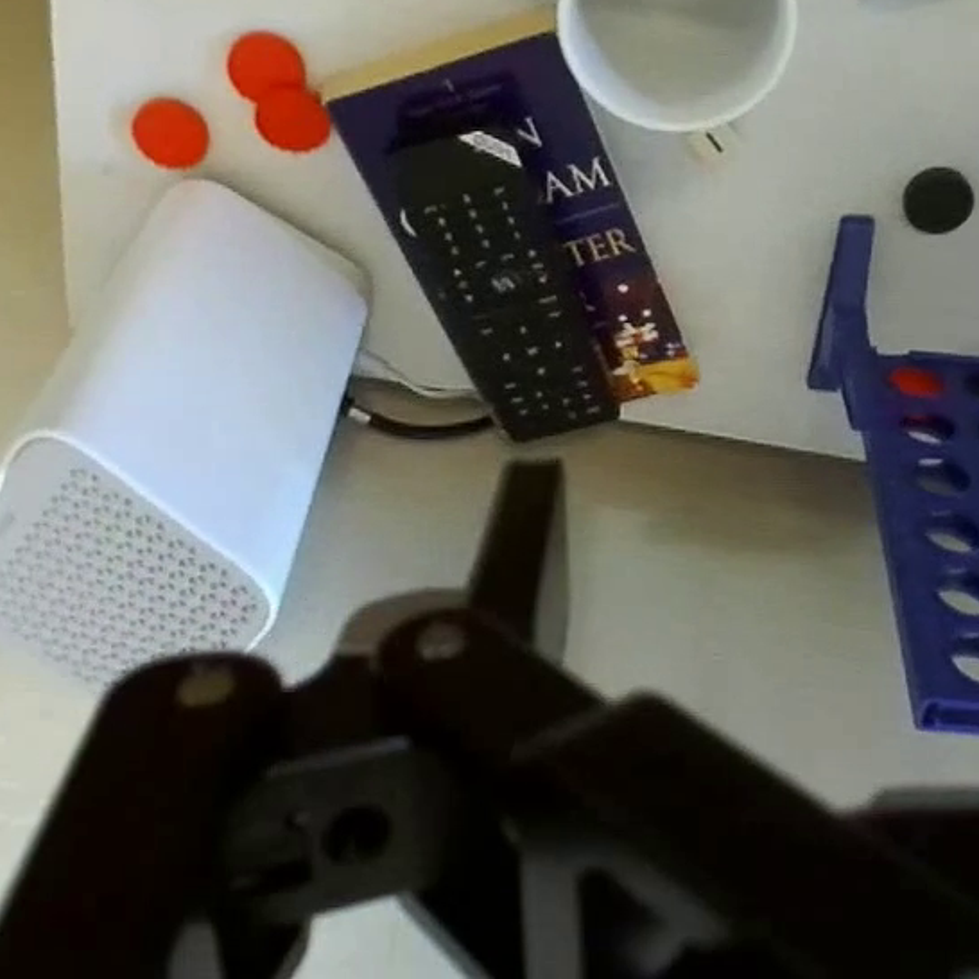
### Before I pick it up, is the black remote wider than 0.04 metres?
Yep

